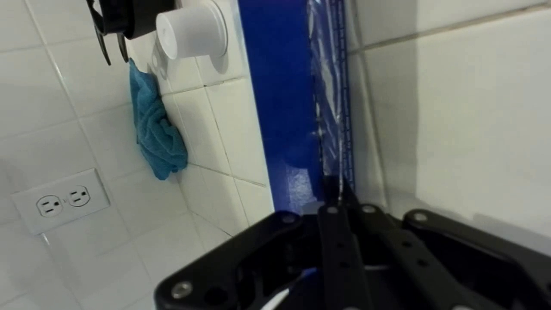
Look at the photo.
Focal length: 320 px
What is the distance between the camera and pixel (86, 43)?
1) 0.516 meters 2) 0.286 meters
1
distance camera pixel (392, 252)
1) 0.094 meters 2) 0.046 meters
1
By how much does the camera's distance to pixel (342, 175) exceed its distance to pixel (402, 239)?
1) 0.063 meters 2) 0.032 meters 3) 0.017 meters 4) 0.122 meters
1
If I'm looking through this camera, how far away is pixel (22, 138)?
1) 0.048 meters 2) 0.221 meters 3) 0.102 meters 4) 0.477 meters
4
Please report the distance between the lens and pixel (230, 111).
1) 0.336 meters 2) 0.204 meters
1
